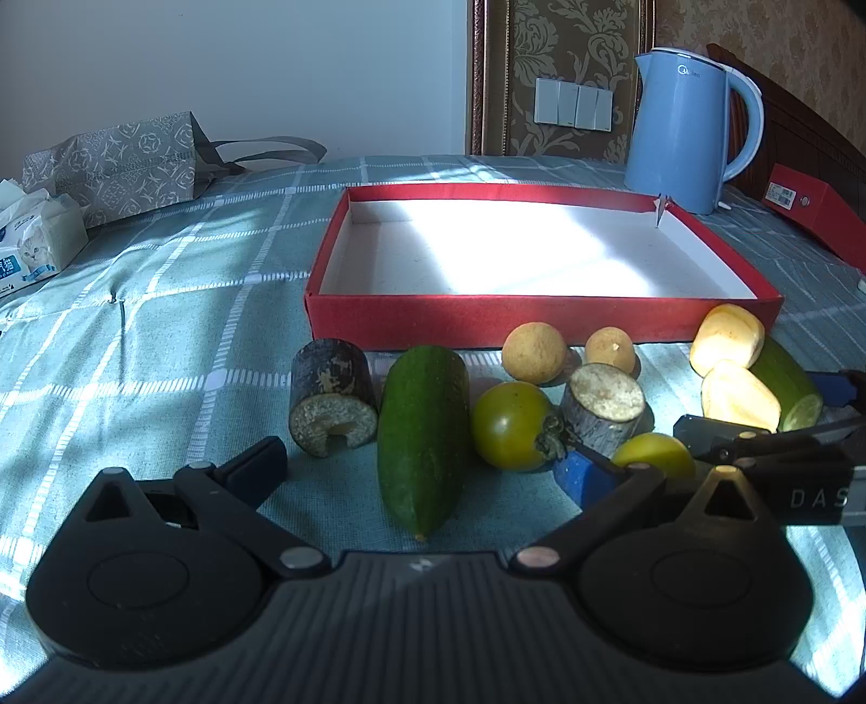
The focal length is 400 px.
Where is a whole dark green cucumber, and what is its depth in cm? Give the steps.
Location: (422, 441)
Edge pixels: (377, 442), (470, 442)
Apparent size = 470 - 377 = 93 px
Actual size ≈ 3.1 cm
Distance from the camera = focal length × actual size / apparent size = 400 × 3.1 / 93 = 13.3 cm
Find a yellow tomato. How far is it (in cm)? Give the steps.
Location: (509, 414)
Edge pixels: (504, 469), (515, 381)
Apparent size = √((515 - 504)² + (469 - 381)²) = 89 px
Actual size ≈ 3.2 cm
Distance from the camera = focal length × actual size / apparent size = 400 × 3.2 / 89 = 14.4 cm
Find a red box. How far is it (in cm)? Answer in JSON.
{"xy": [449, 265], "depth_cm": 27.4}
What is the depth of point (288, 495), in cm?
13.9
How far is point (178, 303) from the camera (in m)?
0.242
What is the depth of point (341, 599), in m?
0.050
